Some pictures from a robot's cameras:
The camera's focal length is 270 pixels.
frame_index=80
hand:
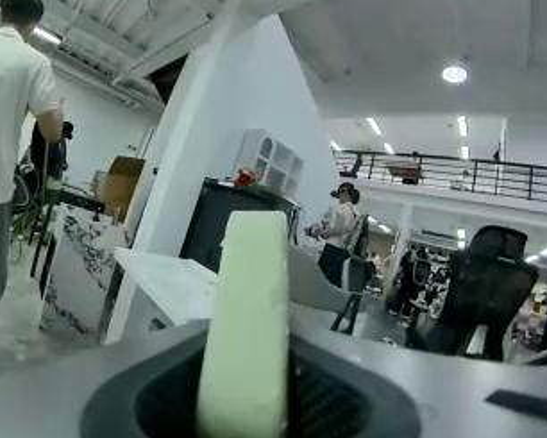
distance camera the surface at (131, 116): The depth is 3.90 meters.
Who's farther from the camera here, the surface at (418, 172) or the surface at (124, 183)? That's the surface at (418, 172).
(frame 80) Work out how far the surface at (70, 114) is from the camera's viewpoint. I'd estimate 3.21 meters.
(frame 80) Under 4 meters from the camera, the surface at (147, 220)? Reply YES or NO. YES
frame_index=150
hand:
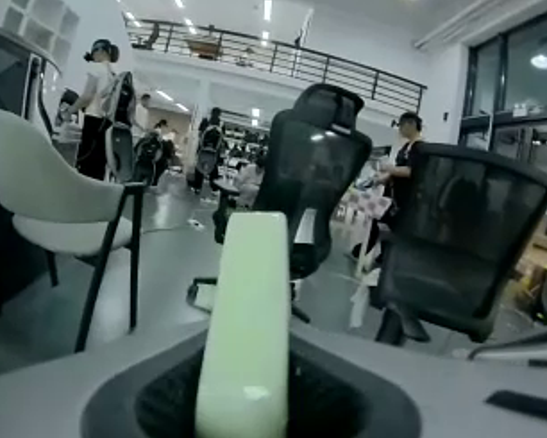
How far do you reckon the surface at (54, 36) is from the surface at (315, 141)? It's about 2.61 meters.
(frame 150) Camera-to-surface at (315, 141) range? 1.06 meters or so.
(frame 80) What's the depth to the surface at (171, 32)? Its depth is about 2.32 meters.
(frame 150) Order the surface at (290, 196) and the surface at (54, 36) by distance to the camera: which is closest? The surface at (290, 196) is nearer.
